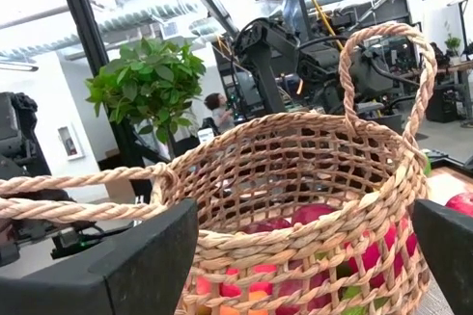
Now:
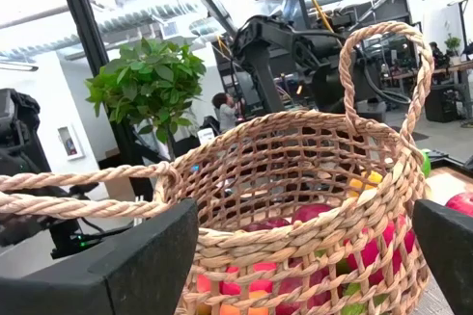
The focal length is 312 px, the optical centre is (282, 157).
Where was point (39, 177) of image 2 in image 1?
[35, 181]
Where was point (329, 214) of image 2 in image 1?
[330, 217]
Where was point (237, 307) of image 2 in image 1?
[237, 309]
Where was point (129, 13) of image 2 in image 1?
[129, 13]
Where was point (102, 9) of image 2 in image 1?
[102, 9]
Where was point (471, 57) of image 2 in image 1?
[471, 57]
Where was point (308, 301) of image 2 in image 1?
[308, 303]
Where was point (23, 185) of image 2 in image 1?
[19, 189]
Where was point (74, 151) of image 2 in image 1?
[74, 151]
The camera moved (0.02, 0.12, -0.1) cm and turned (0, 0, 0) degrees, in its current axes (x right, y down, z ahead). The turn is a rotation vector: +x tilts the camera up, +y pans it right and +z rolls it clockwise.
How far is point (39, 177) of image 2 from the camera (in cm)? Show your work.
In image 1: (35, 181)
Lens distortion: small
Corrected for the turn = (35, 181) rotated by (0, 0, 0) degrees = (35, 181)
Parallax in x = 35 - 39 = -4 px, too small to triangulate
Estimated depth ~ 22.3 cm
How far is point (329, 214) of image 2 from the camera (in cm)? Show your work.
In image 1: (330, 217)
Lens distortion: small
Corrected for the turn = (330, 217) rotated by (0, 0, 0) degrees = (330, 217)
Parallax in y = 217 - 214 = 3 px, too small to triangulate
Estimated depth ~ 20.1 cm
